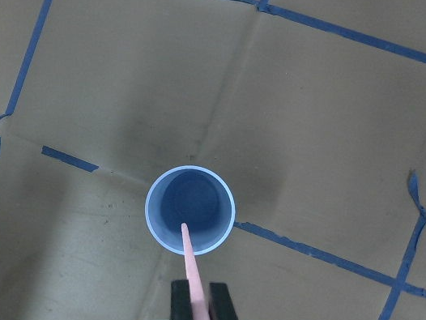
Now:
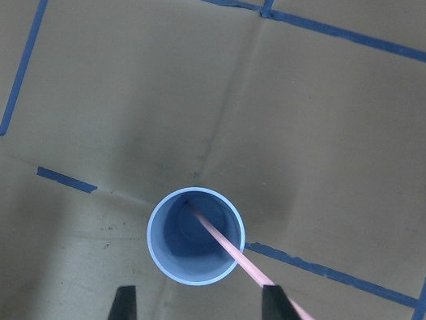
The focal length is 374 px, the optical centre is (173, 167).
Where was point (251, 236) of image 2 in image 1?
[242, 215]
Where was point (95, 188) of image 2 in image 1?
[97, 167]
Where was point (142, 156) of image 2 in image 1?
[142, 139]
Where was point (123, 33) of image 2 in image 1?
[127, 21]
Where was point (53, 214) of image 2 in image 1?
[56, 191]
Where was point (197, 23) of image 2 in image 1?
[197, 14]
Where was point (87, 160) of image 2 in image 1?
[89, 141]
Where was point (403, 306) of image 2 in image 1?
[381, 284]
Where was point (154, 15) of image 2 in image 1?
[157, 5]
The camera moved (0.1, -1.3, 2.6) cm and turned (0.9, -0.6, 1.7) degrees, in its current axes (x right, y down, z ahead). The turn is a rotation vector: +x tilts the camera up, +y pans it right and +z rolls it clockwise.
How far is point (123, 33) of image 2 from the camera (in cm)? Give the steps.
Same point in image 1: (127, 21)
Lens distortion: small
Corrected for the turn = (127, 21) rotated by (-0.9, 0.6, -1.7) degrees = (127, 29)
Shift in x = 127 - 123 = 4 px, too small to triangulate
Depth by eye ≈ 42.0 cm
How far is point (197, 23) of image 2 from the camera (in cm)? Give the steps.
Same point in image 1: (197, 14)
Lens distortion: small
Corrected for the turn = (197, 14) rotated by (-0.9, 0.6, -1.7) degrees = (196, 20)
Shift in y = 20 - 23 = -3 px, too small to triangulate
Depth by eye ≈ 40.8 cm
